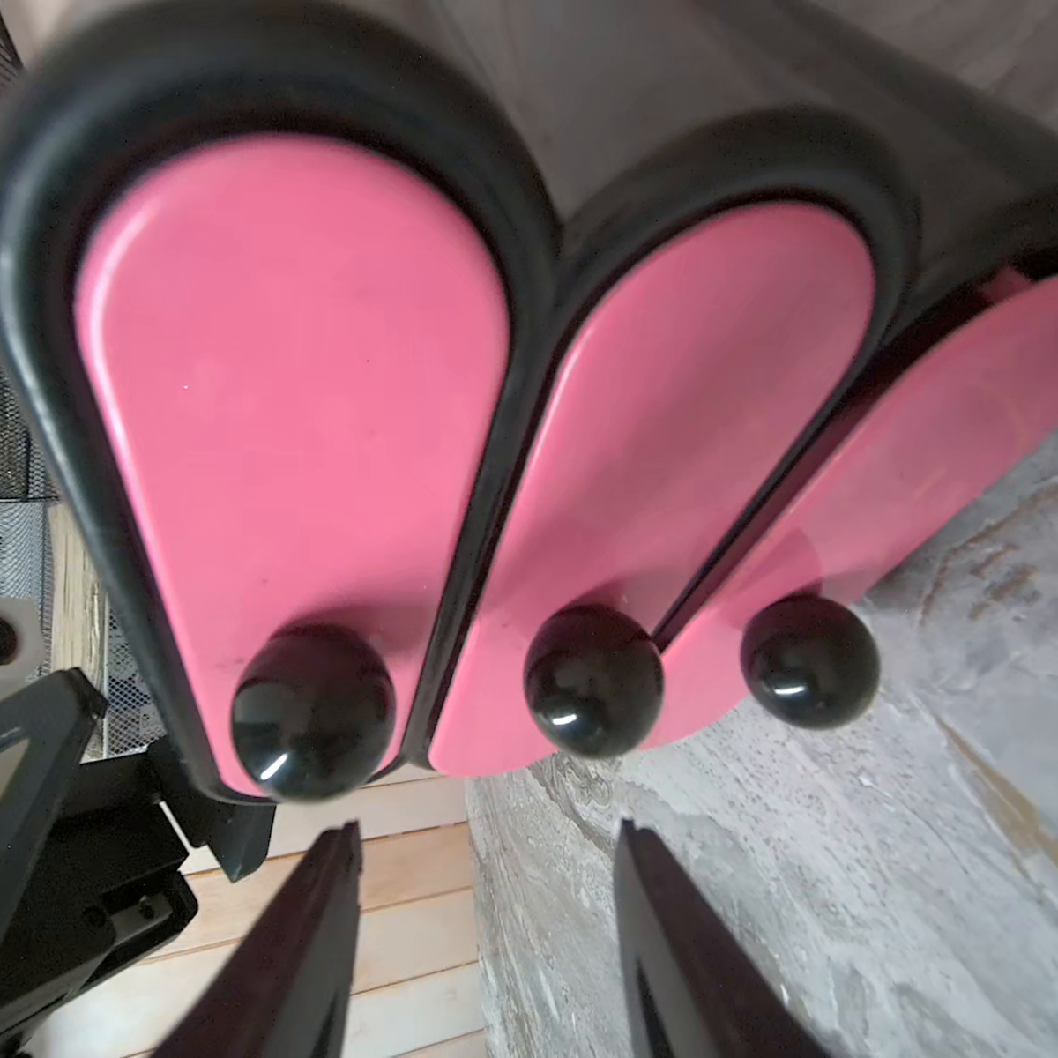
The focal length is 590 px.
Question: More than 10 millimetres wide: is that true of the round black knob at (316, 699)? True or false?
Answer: true

